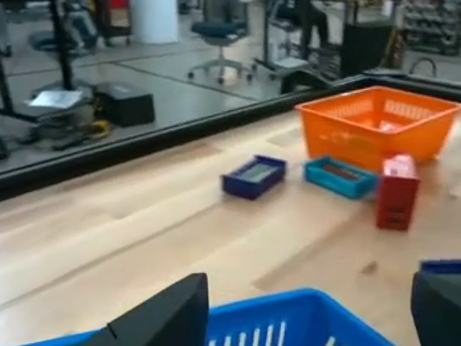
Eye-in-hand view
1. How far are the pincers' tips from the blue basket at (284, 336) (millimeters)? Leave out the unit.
77
